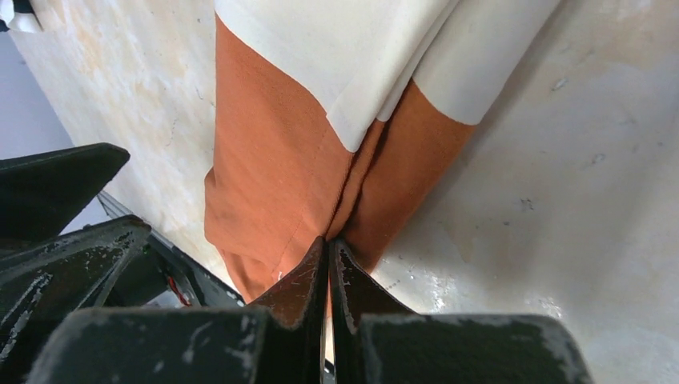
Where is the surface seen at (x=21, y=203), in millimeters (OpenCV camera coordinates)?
(-146, 4, 157)

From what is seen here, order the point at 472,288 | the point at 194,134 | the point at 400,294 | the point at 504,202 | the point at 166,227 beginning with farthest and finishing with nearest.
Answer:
the point at 166,227 > the point at 194,134 > the point at 400,294 > the point at 472,288 > the point at 504,202

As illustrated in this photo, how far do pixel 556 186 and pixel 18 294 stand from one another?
0.180 metres

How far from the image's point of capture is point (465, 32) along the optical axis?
7.2 cm

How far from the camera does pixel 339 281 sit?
3.70 inches

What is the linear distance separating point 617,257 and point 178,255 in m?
0.405

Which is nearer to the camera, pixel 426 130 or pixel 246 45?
pixel 426 130

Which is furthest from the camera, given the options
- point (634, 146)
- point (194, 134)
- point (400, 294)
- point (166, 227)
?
point (166, 227)

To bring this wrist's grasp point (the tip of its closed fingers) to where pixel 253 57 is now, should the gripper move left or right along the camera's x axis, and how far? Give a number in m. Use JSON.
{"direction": "left", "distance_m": 0.026}

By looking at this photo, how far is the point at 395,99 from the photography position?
0.300 feet

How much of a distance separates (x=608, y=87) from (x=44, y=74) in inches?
23.44

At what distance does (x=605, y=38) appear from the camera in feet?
0.199

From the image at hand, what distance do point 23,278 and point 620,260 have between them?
185 mm

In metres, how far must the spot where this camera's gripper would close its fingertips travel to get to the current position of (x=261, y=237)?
0.056

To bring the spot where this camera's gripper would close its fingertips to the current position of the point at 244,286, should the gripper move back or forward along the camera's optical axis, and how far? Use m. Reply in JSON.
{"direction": "forward", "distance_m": 0.080}

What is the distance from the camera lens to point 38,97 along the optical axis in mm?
537

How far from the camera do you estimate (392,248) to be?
12.9cm

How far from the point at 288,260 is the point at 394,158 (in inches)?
4.05

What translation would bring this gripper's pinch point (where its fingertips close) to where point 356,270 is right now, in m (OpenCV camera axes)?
(0.009, 0.002, -0.046)

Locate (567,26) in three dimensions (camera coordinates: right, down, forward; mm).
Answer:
(42, -31, 64)

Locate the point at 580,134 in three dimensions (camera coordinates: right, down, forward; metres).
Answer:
(0.050, -0.012, 0.070)

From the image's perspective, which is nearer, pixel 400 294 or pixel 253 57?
pixel 253 57

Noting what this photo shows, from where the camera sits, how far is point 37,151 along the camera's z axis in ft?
1.823

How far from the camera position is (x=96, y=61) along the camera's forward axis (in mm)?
269

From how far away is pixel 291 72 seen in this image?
11.3cm

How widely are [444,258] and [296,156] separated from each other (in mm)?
66

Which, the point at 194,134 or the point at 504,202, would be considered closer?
the point at 504,202
